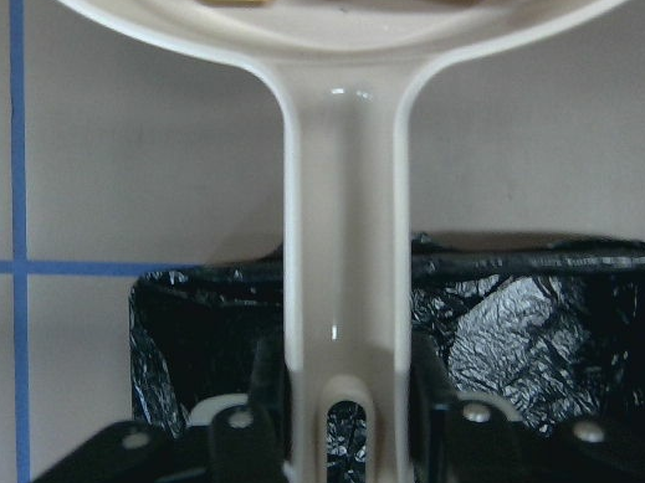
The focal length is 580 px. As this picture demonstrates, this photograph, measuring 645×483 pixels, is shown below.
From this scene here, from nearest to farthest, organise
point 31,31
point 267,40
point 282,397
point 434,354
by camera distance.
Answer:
point 282,397
point 434,354
point 267,40
point 31,31

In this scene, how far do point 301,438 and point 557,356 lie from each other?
9.55 inches

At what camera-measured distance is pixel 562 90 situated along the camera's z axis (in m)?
0.382

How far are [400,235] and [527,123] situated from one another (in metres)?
0.269

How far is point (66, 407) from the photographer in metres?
0.398

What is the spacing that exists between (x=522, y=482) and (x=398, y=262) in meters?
0.072

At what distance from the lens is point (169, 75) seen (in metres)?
0.381

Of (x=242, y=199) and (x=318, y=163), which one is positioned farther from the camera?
(x=242, y=199)

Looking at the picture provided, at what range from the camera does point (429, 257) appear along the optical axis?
1.067ft

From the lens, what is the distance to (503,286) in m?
0.330

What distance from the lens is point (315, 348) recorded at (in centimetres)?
15.2

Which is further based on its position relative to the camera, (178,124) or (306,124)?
(178,124)

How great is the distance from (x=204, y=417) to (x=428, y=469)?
1.95 inches

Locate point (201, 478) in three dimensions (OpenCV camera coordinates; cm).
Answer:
(-1.8, 3.5, 8.5)

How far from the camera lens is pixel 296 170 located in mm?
150

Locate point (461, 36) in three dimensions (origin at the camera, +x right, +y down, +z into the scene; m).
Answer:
(0.044, -0.065, 0.184)

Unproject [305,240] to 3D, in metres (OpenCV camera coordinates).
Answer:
(-0.005, 0.000, 0.152)

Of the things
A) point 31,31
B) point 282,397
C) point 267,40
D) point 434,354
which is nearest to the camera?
point 282,397

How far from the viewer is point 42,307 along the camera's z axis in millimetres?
393

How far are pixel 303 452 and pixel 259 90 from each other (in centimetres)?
28.4

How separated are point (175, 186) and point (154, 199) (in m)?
0.017

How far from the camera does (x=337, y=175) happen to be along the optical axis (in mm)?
156
